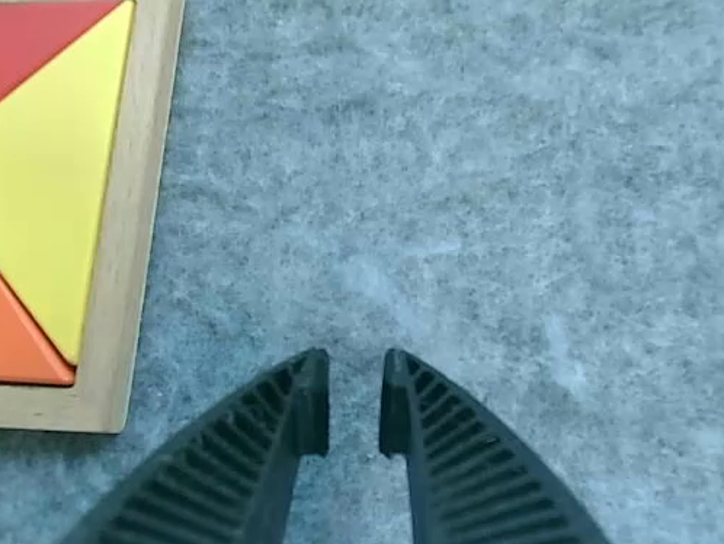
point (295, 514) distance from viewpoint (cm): 15
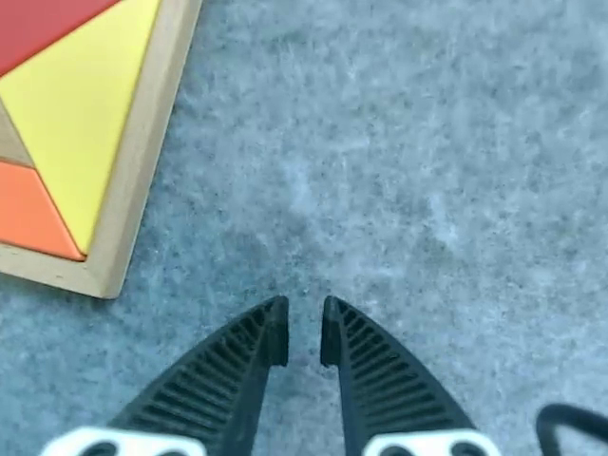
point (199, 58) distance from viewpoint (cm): 15
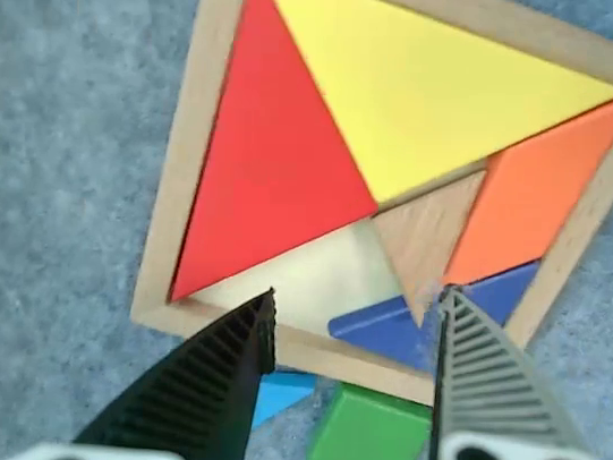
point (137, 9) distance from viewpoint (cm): 13
